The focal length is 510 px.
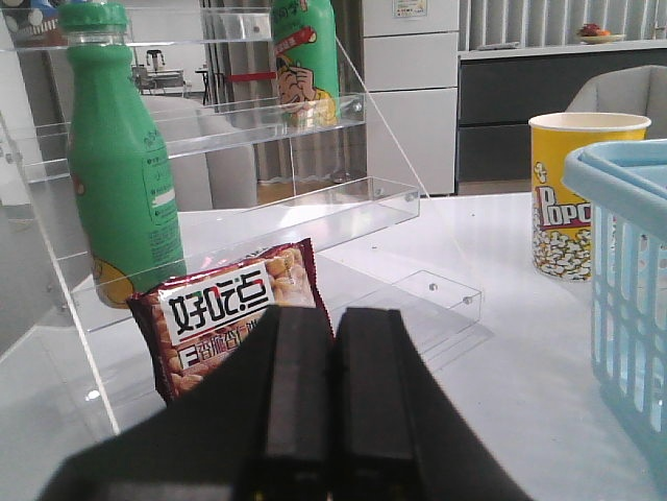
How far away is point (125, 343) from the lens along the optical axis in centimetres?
52.2

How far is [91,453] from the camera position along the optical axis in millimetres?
65

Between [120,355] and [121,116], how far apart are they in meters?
0.263

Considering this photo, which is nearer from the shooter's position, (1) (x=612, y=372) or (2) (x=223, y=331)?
(2) (x=223, y=331)

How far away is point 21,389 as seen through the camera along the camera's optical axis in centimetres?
45.5

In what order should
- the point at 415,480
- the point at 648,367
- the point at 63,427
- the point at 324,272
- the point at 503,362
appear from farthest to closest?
the point at 324,272, the point at 503,362, the point at 63,427, the point at 648,367, the point at 415,480

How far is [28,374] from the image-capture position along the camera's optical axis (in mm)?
479

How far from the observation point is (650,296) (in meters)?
0.307

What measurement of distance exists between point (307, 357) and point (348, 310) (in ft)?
0.062

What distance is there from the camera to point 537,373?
0.436 meters

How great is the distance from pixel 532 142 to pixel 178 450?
0.582 m

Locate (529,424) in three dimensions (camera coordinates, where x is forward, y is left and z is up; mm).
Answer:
(381, -144, -145)

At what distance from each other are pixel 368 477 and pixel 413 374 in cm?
2.3

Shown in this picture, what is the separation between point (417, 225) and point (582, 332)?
346 mm

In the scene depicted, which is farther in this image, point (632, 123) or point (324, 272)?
point (324, 272)

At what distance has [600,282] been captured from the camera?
37.6 cm

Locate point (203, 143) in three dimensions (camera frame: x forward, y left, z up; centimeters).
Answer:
(42.3, 10.8, 6.9)

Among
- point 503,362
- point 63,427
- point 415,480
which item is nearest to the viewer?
point 415,480

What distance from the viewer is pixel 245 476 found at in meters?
0.066

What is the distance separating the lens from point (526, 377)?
0.433 metres

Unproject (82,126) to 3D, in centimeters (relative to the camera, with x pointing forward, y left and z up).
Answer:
(33.8, 16.5, 6.6)

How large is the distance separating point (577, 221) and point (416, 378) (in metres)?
0.537

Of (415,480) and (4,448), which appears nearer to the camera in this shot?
(415,480)
